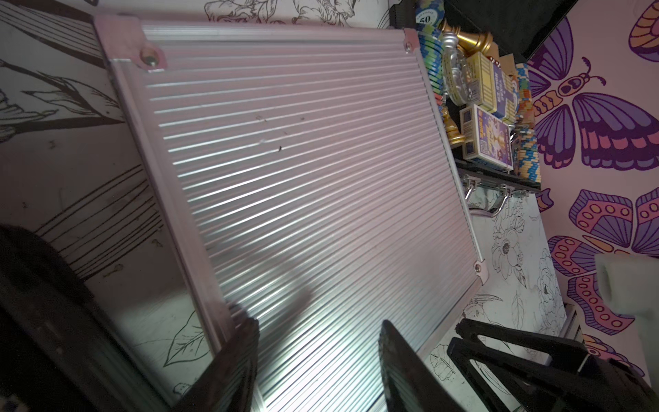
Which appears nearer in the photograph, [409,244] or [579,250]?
[409,244]

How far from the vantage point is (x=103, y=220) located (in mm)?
123

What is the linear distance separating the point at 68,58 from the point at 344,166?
0.519 feet

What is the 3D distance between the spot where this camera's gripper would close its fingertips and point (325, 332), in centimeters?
1.8

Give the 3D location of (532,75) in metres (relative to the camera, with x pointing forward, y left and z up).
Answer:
(0.437, -0.405, 0.224)

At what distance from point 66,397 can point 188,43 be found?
12.9 centimetres

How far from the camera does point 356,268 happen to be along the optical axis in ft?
0.42

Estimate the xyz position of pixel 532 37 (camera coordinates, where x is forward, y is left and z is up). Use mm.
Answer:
(388, -360, 259)

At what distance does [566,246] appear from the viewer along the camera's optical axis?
45.6 cm

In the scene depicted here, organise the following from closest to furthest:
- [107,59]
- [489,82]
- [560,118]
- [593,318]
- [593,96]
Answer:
[107,59], [489,82], [593,96], [560,118], [593,318]

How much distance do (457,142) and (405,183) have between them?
0.15 meters

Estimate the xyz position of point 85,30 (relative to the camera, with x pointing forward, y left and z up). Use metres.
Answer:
(0.128, 0.130, 0.089)

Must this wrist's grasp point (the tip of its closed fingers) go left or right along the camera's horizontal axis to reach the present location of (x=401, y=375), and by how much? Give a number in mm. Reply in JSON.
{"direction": "right", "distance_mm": 25}

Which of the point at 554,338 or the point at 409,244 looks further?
the point at 554,338

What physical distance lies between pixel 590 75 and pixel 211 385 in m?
0.62

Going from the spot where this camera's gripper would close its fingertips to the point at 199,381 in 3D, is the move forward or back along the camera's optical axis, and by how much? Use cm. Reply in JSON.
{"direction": "back", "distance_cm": 3.1}

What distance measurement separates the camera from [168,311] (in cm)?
13.2

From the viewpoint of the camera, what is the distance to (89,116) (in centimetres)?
12.5

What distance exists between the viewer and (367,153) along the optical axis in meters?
0.14

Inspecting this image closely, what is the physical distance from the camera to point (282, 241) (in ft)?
0.35

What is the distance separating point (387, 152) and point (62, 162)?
0.18 meters

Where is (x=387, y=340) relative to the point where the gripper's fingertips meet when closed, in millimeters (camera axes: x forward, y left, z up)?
(-13, -24, 4)

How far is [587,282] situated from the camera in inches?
17.47

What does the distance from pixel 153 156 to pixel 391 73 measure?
15.9 cm

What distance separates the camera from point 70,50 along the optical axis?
0.406 ft

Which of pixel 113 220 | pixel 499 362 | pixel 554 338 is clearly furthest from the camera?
pixel 554 338

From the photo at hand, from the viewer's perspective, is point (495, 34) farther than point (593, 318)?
No
